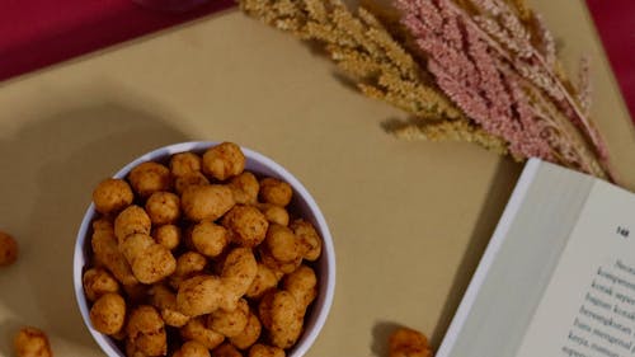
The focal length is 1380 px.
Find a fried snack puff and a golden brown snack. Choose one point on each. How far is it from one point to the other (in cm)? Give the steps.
Fried snack puff: at (238, 276), depth ≈ 51.4 cm
Golden brown snack: at (112, 255), depth ≈ 52.5 cm
Offset across the image ≈ 4.9 cm
Depth offset = 52.5 − 51.4 = 1.1 cm
Distance = √(offset across the image² + depth offset²) = √(4.9² + 1.1²) = 5.0 cm
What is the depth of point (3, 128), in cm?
59.2
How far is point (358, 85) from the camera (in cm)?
60.7
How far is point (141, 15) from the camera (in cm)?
64.6
